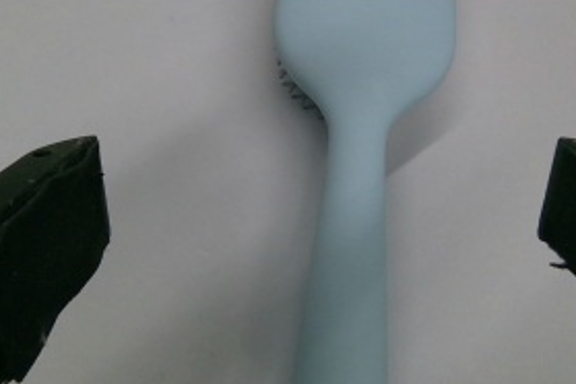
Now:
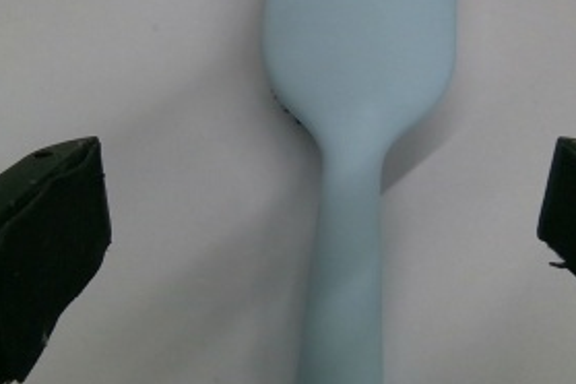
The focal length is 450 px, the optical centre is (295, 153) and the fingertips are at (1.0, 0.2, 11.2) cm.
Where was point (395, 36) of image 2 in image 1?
[400, 18]
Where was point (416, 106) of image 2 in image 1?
[419, 82]
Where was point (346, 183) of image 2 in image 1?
[351, 152]
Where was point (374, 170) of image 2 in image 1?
[379, 143]
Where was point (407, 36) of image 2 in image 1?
[411, 19]
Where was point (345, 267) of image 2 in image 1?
[348, 243]
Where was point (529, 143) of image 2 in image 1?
[527, 141]
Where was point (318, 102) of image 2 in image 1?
[327, 75]
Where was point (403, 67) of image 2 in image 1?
[407, 46]
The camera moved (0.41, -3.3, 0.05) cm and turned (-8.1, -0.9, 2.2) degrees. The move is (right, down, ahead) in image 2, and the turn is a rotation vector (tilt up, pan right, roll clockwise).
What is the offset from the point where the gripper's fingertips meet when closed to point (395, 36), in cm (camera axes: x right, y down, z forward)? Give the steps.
In image 1: (400, 18)
Lens distortion: small
Corrected for the turn = (400, 18) rotated by (8.1, 0.9, -2.2) degrees = (407, -60)
Shift in y = -60 - 36 = -96 px
Pixels from centre = -60 - 153 = -213 px
Depth = (focal length * move down - pixels from centre * move ahead) / shift = (450 * (-3.3) - (-213) * 0.05) / (-96) = (-1485 - (-10.65)) / (-96) = -1474.35 / (-96) = 15.4 cm
Right of the camera = (x - centre x) * depth / focal length = (395 - 295) * 15.4 / 450 = 3.4 cm
Down from the camera = (y - centre y) * depth / focal length = (36 - 153) * 15.4 / 450 = -4.0 cm
From the fingertips = (right, down, depth) - fingertips = (3.4, -4.0, 15.4) - (1.0, 0.2, 11.2) = (2.4, -4.2, 4.2) cm
Would closing now pinch that exact spot? no
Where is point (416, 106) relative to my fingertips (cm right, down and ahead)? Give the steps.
In image 1: (419, 82)
Lens distortion: small
Corrected for the turn = (419, 82) rotated by (8.1, 0.9, -2.2) degrees = (427, 9)
Shift in y = 9 - 106 = -97 px
Pixels from centre = 9 - 153 = -144 px
Depth = (focal length * move down - pixels from centre * move ahead) / shift = (450 * (-3.3) - (-144) * 0.05) / (-97) = (-1485 - (-7.2)) / (-97) = -1477.8 / (-97) = 15.2 cm
Right of the camera = (x - centre x) * depth / focal length = (416 - 295) * 15.2 / 450 = 4.1 cm
Down from the camera = (y - centre y) * depth / focal length = (106 - 153) * 15.2 / 450 = -1.6 cm
From the fingertips = (right, down, depth) - fingertips = (4.1, -1.6, 15.2) - (1.0, 0.2, 11.2) = (3.1, -1.8, 4.0) cm
Would closing now pinch that exact spot? no
